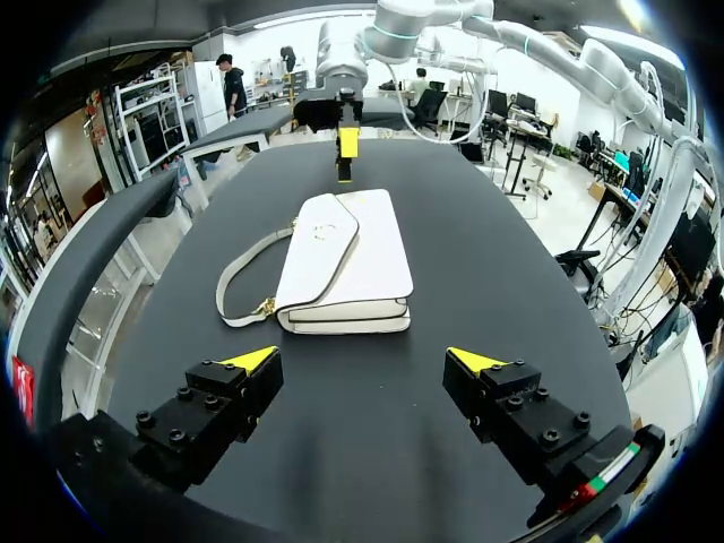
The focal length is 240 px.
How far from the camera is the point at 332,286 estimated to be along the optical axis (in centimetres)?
23.0

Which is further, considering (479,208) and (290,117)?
(290,117)

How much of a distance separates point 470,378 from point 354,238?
214 mm

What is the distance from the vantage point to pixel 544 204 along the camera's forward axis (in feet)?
6.371

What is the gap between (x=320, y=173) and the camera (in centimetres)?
56.6

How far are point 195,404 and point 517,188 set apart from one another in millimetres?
2872

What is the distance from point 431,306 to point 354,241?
12.0 cm

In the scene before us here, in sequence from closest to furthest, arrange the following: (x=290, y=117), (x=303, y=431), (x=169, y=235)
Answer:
(x=303, y=431) → (x=290, y=117) → (x=169, y=235)

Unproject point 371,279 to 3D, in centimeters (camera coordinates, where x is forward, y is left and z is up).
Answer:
(23.1, -1.0, -1.0)

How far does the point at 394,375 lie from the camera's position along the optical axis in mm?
220

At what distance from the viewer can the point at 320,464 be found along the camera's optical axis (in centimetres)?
15.7

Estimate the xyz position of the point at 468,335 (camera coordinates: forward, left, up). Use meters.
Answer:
(0.246, -0.122, -0.075)

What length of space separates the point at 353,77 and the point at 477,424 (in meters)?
0.500

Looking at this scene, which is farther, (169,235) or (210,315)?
(169,235)

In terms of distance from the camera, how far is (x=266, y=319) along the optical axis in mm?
269

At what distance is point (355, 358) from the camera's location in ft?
0.772

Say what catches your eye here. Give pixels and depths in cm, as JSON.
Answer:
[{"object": "black tabletop", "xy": [373, 475], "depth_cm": 14.9}, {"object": "bag", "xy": [345, 260], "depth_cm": 25.3}]

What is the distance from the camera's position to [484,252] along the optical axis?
34.4 centimetres
